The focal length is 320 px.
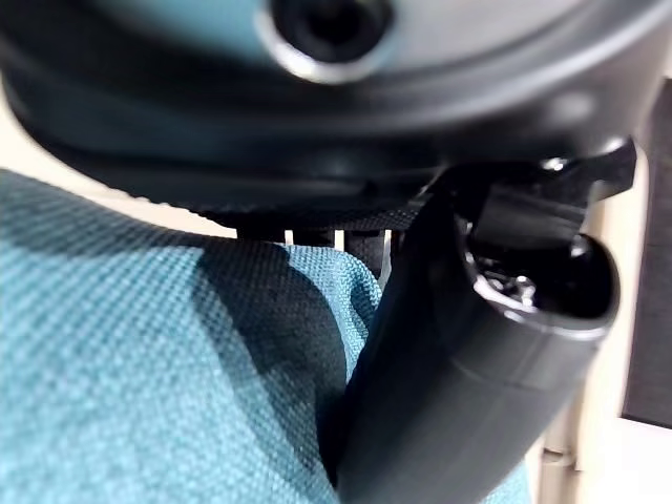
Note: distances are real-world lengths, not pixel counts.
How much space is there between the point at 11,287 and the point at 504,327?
0.287 ft

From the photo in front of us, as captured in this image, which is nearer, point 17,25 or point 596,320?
point 17,25

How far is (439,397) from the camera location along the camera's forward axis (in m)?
0.075

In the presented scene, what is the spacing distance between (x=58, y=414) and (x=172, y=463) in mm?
21

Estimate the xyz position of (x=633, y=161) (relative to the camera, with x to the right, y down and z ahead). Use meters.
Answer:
(0.065, -0.024, 0.073)

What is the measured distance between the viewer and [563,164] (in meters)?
0.071

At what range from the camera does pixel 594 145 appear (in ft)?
0.201

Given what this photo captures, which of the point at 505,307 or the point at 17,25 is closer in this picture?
the point at 17,25

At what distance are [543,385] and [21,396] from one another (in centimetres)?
9.5

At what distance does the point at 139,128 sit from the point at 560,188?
8.6 cm

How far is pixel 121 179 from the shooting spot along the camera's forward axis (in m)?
0.065

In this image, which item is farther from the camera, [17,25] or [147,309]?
[147,309]

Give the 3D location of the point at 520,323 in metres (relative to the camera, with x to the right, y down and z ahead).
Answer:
(0.033, 0.012, 0.063)

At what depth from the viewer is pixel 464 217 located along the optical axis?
77mm

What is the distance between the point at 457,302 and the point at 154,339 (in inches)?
2.45

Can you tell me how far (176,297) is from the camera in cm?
7.0

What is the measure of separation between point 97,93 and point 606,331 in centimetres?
10.1

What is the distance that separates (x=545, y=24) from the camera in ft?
0.147

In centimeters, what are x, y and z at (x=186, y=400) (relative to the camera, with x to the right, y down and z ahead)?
(-3.3, 2.7, 6.4)

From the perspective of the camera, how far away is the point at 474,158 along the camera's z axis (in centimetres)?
6.2

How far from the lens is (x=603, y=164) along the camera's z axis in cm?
7.2
